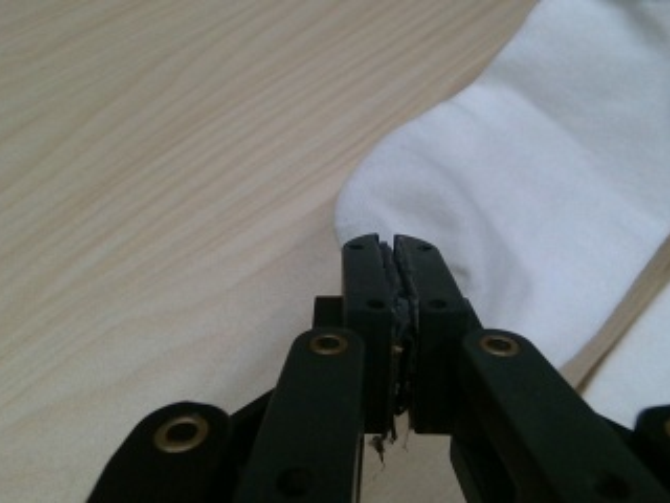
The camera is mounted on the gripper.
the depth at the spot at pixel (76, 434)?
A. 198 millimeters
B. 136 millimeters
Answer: B
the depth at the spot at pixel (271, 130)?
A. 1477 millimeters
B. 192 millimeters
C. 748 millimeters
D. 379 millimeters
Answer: B
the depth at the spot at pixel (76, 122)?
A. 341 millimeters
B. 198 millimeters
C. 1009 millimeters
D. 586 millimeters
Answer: B
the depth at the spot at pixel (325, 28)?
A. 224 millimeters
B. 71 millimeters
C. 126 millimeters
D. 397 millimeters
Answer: A
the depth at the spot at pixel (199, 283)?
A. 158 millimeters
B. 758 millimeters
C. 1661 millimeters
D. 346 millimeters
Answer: A
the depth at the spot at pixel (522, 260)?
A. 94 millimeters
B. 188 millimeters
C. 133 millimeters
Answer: C
